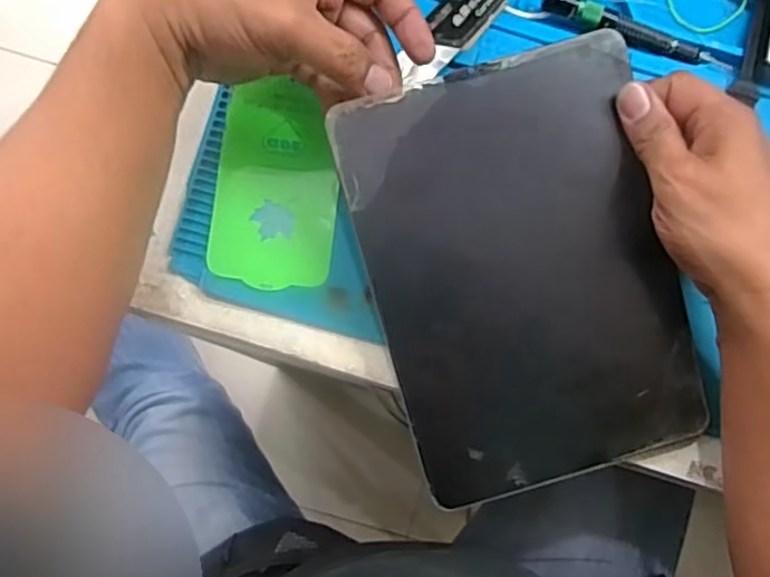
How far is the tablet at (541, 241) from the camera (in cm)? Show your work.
Edges: (462, 69), (581, 473)
Real size ≈ 24.8 cm
Size in pixels = √((581 - 462)² + (473 - 69)²) = 421 px
Focal length ≈ 680 px
Distance from the camera = focal length × real size / size in pixels = 680 × 24.8 / 421 = 40.1 cm
